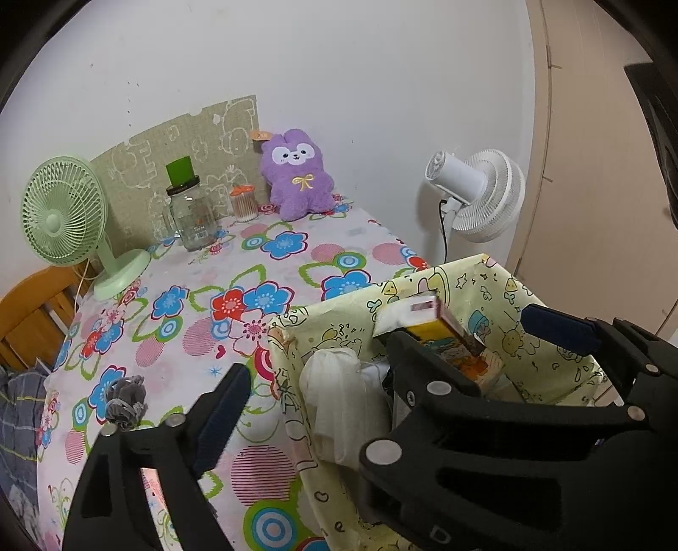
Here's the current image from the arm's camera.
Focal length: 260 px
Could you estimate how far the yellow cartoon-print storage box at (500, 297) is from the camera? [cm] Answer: About 19.2 centimetres.
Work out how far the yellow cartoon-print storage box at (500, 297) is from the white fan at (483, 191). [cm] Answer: ~53.5 centimetres
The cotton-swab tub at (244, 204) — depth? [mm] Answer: I'd say 511 millimetres.
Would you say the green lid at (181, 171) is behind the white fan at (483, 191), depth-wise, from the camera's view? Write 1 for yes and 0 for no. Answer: 0
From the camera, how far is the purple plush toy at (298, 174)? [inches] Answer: Somewhere near 18.8 inches.
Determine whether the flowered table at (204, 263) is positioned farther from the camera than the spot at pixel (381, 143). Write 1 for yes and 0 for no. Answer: 0
